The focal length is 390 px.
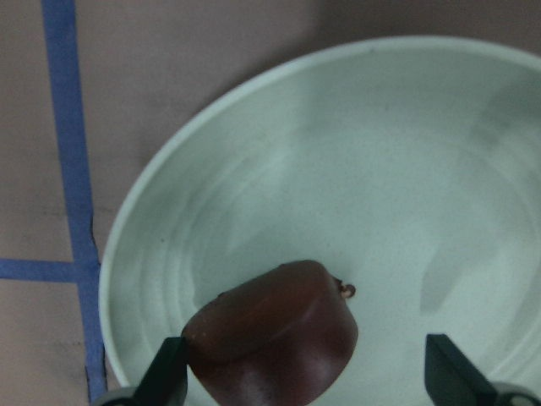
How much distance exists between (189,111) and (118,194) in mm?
42

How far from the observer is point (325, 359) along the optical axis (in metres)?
0.129

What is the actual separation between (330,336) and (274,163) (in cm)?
6.2

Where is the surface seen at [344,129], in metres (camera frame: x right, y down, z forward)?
(0.024, -0.025, 0.133)

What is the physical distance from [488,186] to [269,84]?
0.302 ft

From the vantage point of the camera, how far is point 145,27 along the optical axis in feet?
0.403

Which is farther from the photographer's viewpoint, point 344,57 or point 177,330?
point 177,330

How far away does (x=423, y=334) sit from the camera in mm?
171

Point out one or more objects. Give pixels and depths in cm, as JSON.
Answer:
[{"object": "bun", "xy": [275, 331], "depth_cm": 12.7}]

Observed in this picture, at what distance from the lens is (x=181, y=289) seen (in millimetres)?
156

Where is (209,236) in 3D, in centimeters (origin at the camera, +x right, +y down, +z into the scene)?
(-2.5, 1.3, 14.8)

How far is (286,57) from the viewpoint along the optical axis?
127 millimetres

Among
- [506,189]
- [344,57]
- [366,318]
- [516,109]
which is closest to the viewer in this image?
[344,57]

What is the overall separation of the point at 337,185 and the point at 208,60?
62 mm

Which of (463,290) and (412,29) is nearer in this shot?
(412,29)

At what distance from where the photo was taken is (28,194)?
0.477 feet

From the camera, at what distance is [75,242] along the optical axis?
0.154 m

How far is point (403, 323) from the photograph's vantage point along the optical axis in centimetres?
16.8
